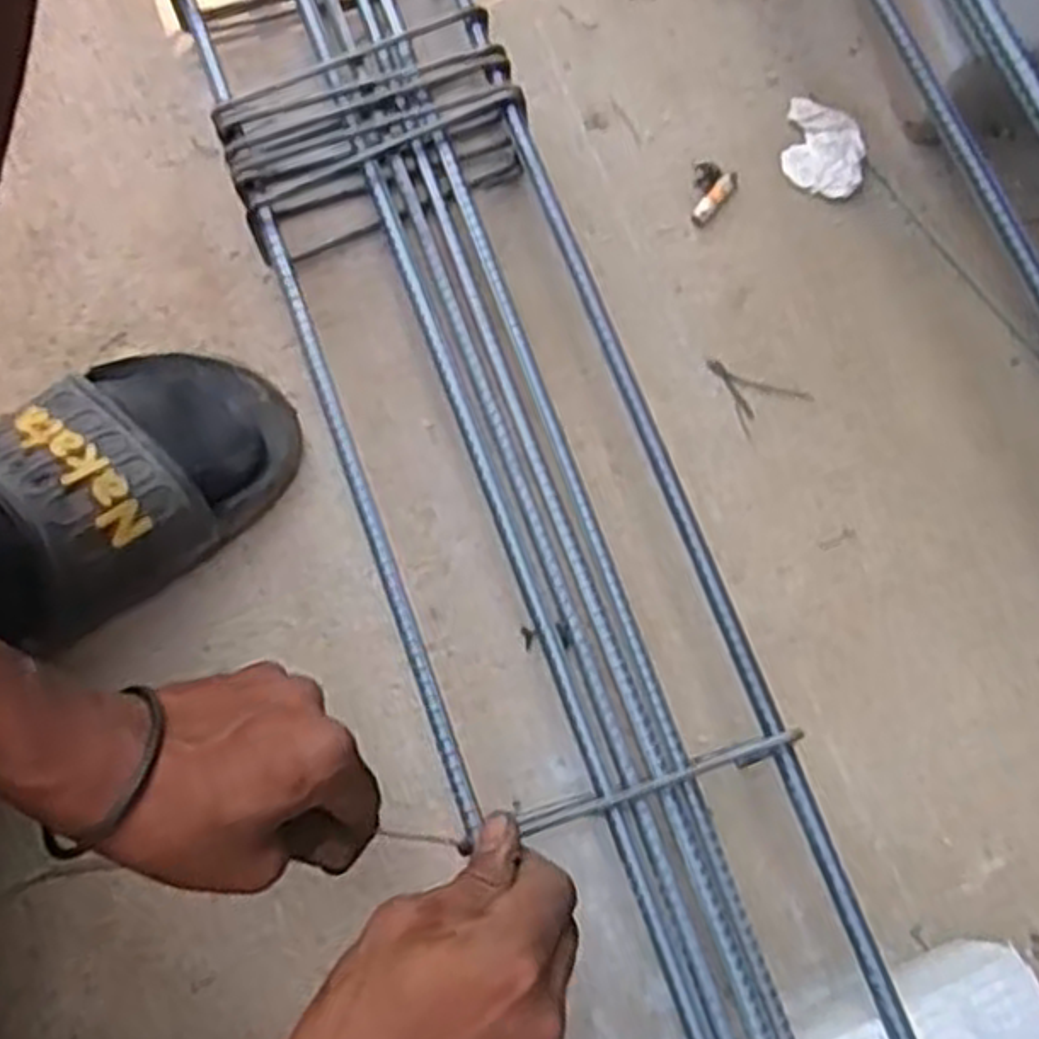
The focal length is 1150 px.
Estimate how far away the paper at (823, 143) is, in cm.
63.2
